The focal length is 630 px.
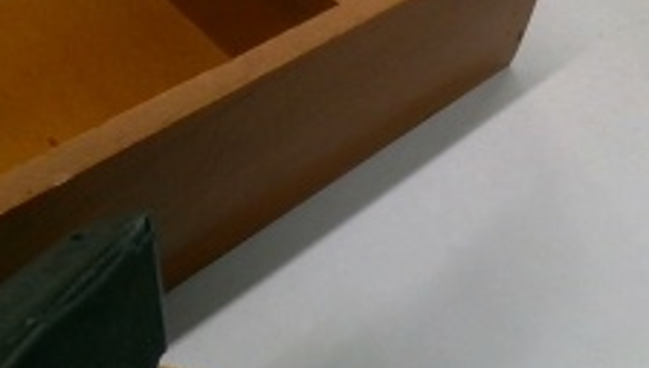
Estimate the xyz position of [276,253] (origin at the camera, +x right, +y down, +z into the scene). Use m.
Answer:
(-0.011, 0.017, 0.155)

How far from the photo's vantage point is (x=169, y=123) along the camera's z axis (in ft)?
0.356

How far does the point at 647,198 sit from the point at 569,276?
3.7 centimetres

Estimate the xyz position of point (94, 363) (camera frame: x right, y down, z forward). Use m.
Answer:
(-0.026, 0.021, 0.074)

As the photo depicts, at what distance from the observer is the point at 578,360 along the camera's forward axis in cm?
13.9

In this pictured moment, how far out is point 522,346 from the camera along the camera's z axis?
0.141m

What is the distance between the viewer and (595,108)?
0.186 m

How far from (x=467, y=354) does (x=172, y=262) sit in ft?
0.227

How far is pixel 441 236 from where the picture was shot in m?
0.158

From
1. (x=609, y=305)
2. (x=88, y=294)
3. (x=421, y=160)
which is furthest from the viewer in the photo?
(x=421, y=160)

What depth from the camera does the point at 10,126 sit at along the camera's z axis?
6.72 inches

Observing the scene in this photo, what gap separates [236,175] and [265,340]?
0.038 meters

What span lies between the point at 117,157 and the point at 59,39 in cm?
10.3

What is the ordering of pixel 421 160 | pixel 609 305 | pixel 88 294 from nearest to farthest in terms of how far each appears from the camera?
1. pixel 88 294
2. pixel 609 305
3. pixel 421 160

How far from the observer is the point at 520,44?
0.661 feet

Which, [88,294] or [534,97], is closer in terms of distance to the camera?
[88,294]

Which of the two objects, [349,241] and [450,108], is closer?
[349,241]

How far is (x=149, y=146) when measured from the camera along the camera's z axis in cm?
10.9

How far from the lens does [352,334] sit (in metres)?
0.143

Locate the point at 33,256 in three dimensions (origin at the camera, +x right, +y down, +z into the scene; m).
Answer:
(-0.047, 0.012, 0.106)

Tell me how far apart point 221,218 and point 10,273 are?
1.86 inches

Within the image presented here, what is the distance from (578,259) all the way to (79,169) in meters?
0.117

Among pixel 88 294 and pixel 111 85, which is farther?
pixel 111 85
